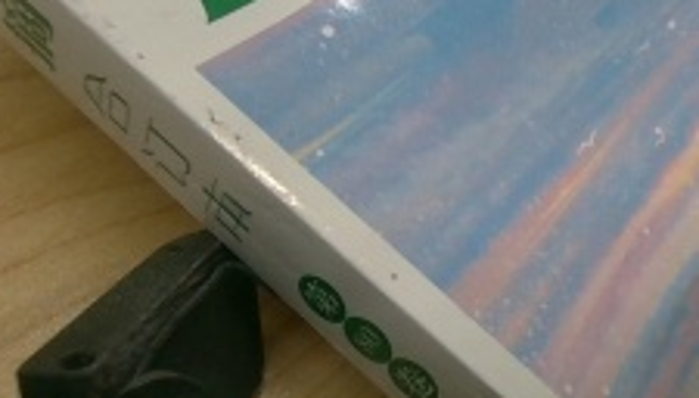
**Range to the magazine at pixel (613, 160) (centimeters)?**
9.3 centimeters

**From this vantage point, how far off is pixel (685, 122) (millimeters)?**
98 millimeters

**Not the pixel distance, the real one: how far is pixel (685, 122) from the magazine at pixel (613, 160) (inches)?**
0.6 inches

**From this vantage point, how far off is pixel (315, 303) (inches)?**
3.0 inches

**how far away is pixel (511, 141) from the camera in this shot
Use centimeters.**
9.3 centimeters

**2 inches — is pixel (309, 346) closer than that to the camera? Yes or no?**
no

